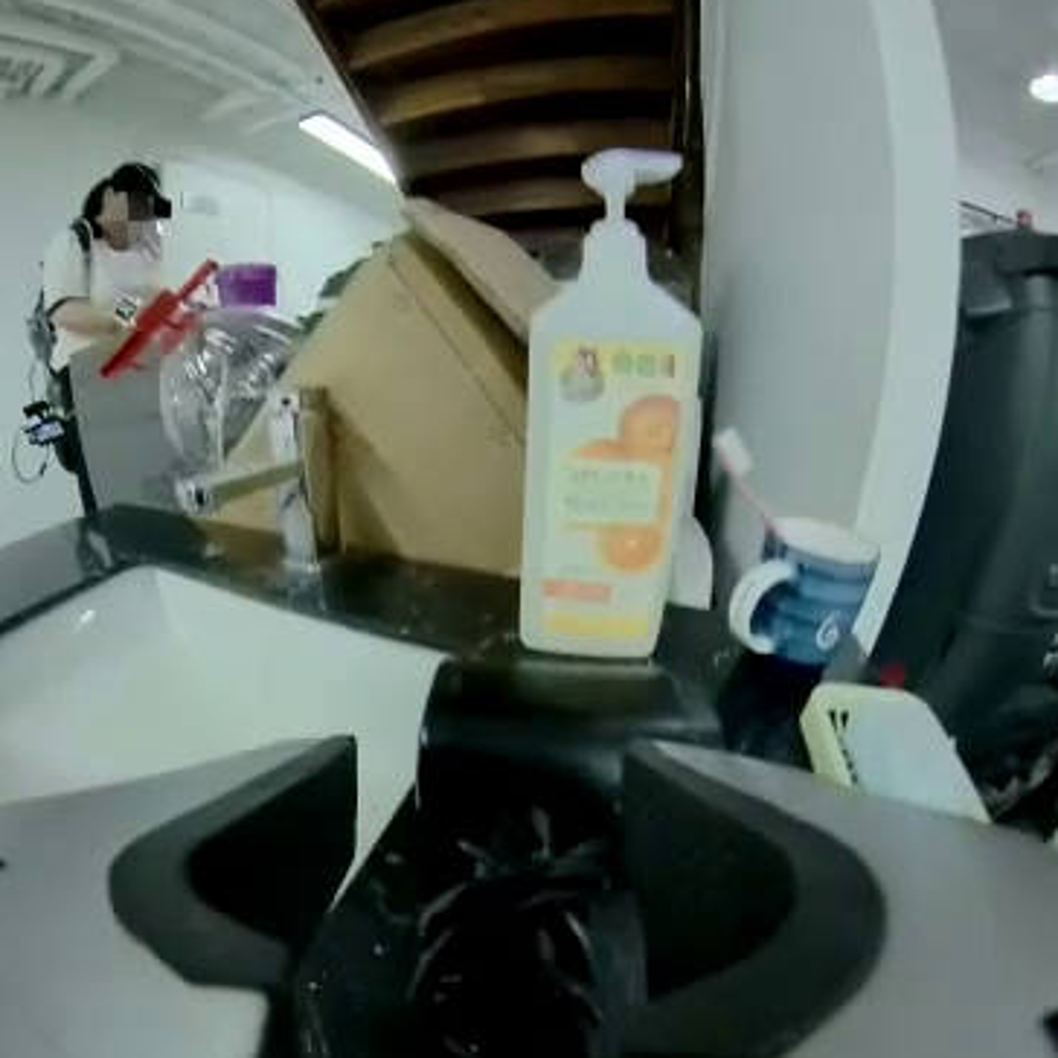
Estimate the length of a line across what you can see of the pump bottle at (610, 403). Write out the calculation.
Real size ≈ 9.5 cm
Edges: (526, 401), (698, 407)
Apparent size = √((698 − 526)² + (407 − 401)²) = 172 px
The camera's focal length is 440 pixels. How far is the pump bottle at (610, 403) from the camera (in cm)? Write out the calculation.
Depth = focal length × real size ÷ apparent size = 440 × 9.5 ÷ 172 = 24.3 cm
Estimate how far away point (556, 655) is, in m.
0.291
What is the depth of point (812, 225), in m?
0.562
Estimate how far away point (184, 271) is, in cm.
192.8
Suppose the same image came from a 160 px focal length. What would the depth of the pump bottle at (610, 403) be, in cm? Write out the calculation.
Depth = focal length × real size ÷ apparent size = 160 × 9.5 ÷ 172 = 8.8 cm
